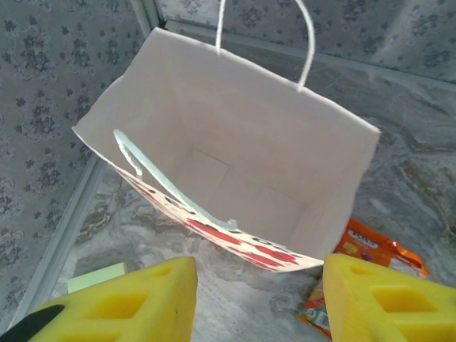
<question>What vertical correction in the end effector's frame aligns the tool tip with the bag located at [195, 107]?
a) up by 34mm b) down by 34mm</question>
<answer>b) down by 34mm</answer>
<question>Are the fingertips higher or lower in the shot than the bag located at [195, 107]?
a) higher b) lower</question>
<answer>b) lower</answer>
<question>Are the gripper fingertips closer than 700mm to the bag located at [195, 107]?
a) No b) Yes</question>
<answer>b) Yes</answer>
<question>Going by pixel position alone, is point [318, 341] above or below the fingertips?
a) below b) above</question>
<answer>a) below</answer>
